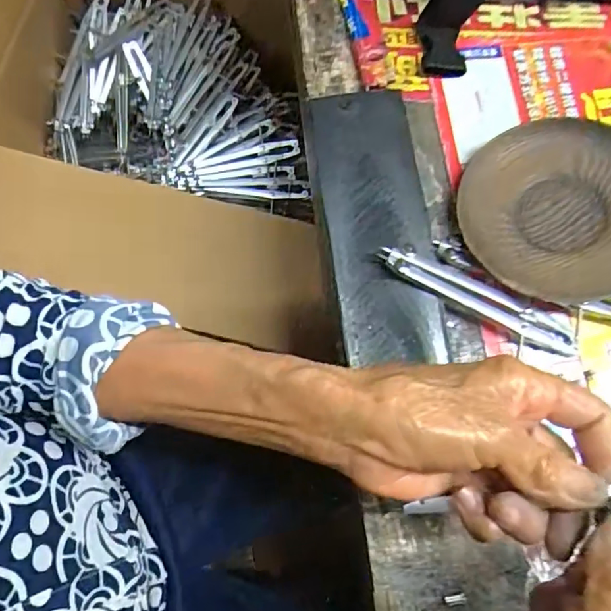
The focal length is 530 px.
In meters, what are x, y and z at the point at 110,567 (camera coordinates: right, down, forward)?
(-0.099, 0.132, 0.266)

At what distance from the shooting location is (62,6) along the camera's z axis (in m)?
0.64

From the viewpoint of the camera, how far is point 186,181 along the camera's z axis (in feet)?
1.84

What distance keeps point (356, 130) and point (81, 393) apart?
216 millimetres

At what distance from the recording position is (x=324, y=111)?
0.33 m

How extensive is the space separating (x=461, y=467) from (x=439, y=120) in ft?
0.77

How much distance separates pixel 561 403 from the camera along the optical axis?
216mm

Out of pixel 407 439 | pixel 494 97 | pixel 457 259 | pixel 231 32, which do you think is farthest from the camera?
pixel 231 32

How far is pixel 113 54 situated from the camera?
0.61 metres

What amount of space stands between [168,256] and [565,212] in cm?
38.6

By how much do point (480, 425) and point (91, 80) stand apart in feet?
2.06

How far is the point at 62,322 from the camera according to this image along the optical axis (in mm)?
233

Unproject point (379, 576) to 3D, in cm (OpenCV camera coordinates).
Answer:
(3.8, 13.8, 26.8)

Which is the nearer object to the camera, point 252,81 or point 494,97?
point 494,97

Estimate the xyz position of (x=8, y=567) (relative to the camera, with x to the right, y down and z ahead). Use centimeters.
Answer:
(-12.1, 10.7, 21.4)

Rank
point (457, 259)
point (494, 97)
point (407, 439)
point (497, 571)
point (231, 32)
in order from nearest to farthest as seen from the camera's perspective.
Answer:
point (407, 439) < point (497, 571) < point (457, 259) < point (494, 97) < point (231, 32)

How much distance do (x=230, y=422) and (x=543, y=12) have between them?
35.7 centimetres

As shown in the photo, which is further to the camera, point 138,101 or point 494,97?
point 138,101

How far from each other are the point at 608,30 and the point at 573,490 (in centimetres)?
33.5

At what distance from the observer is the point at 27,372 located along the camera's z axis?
23.4 centimetres

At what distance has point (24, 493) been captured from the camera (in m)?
0.24

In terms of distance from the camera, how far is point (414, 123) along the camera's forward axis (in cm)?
33.8

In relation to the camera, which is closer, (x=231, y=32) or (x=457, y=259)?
(x=457, y=259)
